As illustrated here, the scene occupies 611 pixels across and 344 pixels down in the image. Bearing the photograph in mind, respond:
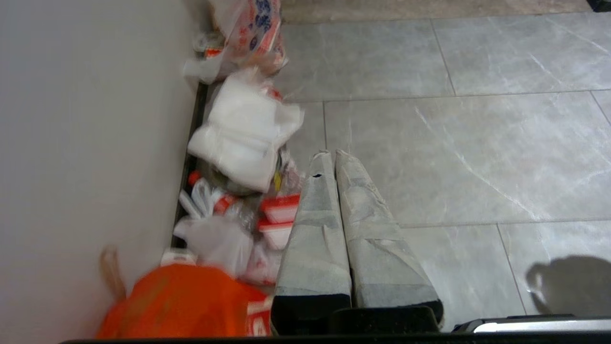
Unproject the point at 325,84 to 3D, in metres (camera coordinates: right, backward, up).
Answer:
(0.061, -0.991, 0.300)

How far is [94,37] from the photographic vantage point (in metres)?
0.47

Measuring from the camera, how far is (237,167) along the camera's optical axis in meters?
0.72

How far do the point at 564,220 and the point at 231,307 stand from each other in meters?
0.82

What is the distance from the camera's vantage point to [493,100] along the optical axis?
942mm

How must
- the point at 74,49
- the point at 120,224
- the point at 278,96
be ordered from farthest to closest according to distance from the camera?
1. the point at 278,96
2. the point at 120,224
3. the point at 74,49

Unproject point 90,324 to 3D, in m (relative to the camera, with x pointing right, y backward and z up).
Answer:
(-0.312, -0.443, -0.211)

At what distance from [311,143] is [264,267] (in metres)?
0.38

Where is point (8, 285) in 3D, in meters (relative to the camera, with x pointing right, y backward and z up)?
(-0.313, -0.324, -0.113)

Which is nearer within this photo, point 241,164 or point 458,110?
point 241,164

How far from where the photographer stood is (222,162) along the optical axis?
71.7 centimetres

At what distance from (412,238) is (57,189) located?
0.69m

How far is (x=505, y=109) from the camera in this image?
3.032 ft

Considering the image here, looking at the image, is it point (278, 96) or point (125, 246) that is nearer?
point (125, 246)

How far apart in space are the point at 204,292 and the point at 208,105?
0.66m

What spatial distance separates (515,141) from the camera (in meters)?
0.87

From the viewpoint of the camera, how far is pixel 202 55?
95.4 cm

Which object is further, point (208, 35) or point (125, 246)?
point (208, 35)

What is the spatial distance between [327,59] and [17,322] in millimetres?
978

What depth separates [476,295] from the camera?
685mm

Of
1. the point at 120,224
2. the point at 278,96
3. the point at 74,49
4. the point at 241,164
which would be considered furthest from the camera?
the point at 278,96

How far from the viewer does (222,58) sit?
84.2 centimetres

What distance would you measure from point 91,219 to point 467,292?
744mm
